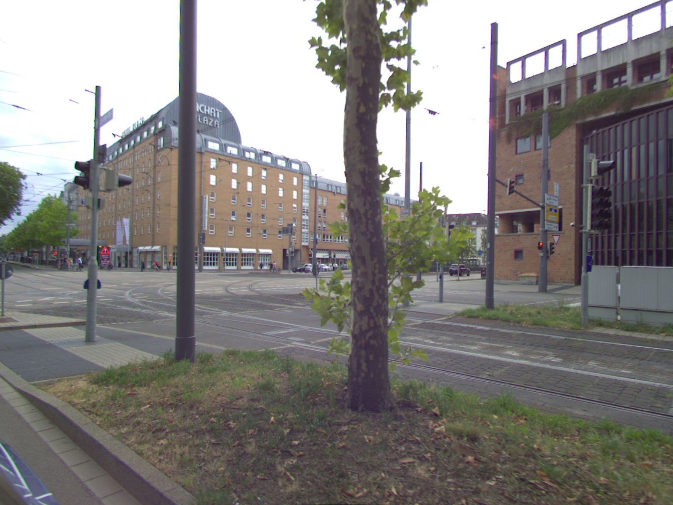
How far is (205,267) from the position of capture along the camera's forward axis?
71569 mm

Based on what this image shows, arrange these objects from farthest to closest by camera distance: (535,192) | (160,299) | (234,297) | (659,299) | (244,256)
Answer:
(244,256)
(535,192)
(234,297)
(160,299)
(659,299)

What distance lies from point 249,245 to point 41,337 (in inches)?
2798

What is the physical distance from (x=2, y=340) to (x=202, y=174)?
66.9 metres

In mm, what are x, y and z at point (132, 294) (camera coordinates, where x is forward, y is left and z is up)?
(19919, 9633, -1910)

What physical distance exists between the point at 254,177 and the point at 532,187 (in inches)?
2145

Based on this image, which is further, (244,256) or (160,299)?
(244,256)

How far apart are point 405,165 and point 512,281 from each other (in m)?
26.9

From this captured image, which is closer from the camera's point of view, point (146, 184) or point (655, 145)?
point (655, 145)

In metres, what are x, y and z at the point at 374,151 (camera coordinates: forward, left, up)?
(3.22, -0.29, 0.76)

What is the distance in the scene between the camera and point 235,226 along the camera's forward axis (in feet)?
249

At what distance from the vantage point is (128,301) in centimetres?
1612

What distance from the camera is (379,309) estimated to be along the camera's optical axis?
1451cm

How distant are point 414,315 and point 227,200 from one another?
66.4m

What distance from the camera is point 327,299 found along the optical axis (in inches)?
694

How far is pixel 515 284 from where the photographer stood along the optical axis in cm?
3746

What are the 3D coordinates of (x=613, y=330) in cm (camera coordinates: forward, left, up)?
(992, -658, -181)

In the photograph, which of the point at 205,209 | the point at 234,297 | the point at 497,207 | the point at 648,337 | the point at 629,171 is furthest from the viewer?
the point at 205,209

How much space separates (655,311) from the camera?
10.4 metres

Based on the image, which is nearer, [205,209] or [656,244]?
[656,244]

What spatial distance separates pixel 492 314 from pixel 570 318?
1.98 metres

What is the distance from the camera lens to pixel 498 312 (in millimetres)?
12293

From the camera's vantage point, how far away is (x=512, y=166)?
38.0m
